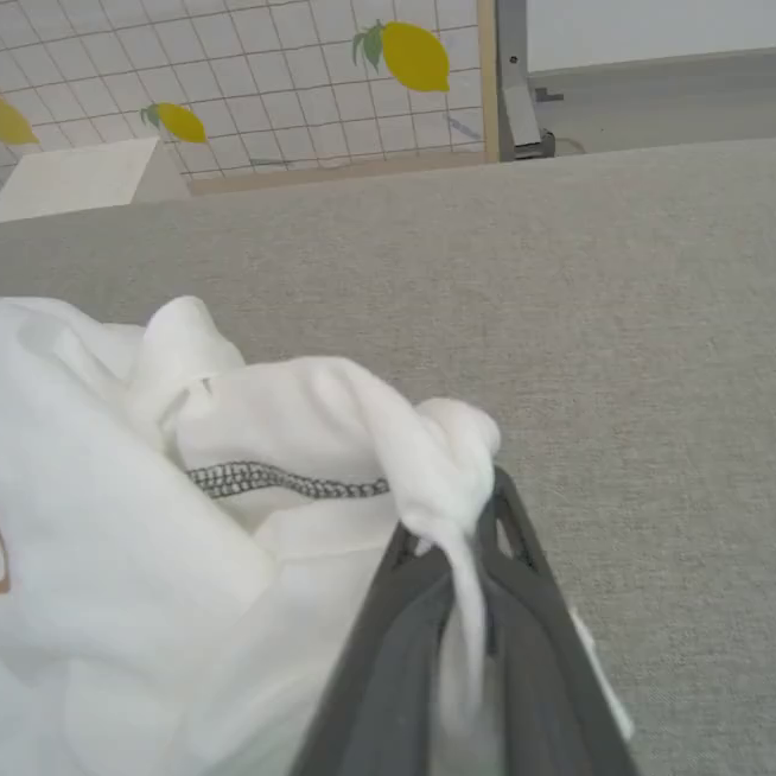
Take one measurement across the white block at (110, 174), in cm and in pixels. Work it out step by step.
True span ≈ 24.2 cm
Endpoints: (1, 189), (177, 166)
Span in the image = √((177 - 1)² + (189 - 166)²) = 177 px
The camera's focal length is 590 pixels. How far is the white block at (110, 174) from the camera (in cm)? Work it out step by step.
Distance = focal length × true span / span in the image = 590 × 24.2 / 177 = 80.7 cm
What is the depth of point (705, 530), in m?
0.212
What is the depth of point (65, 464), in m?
0.136
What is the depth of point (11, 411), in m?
0.139
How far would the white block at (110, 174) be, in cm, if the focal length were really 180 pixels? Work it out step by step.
Distance = focal length × true span / span in the image = 180 × 24.2 / 177 = 24.6 cm
